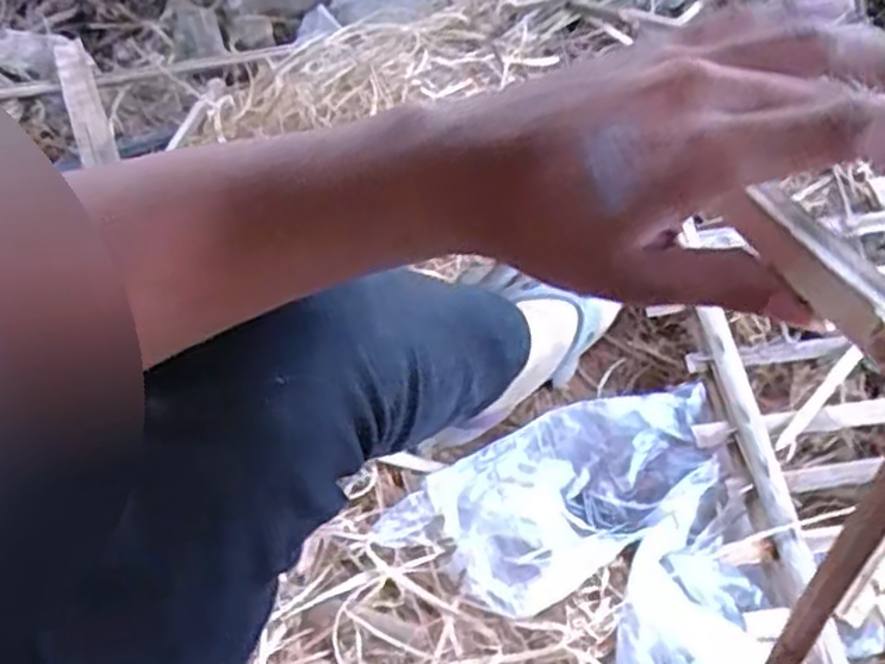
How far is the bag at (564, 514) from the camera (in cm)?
76.2
